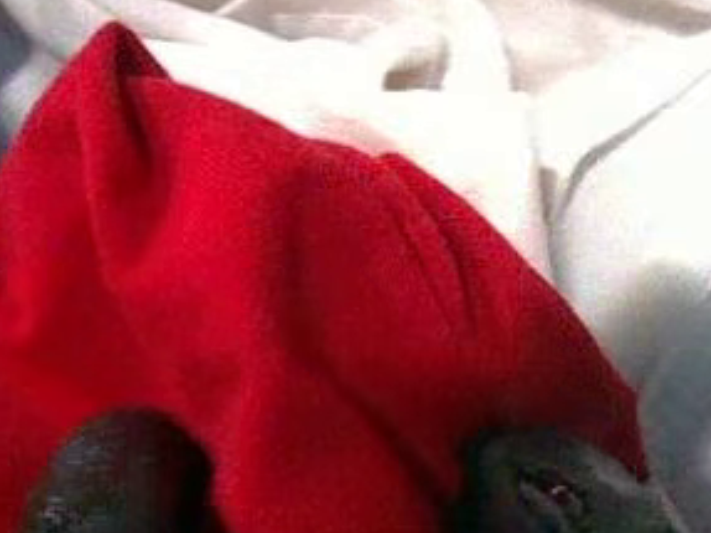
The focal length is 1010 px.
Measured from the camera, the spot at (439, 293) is 9.2 cm away.
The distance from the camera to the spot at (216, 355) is 9.0 cm.
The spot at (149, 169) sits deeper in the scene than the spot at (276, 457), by 2.3 cm.
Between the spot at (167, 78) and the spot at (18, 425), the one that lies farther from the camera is the spot at (167, 78).
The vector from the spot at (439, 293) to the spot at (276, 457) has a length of 2.2 cm.
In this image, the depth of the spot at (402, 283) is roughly 9.3 cm.
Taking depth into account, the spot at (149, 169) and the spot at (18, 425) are 3.0 cm apart.
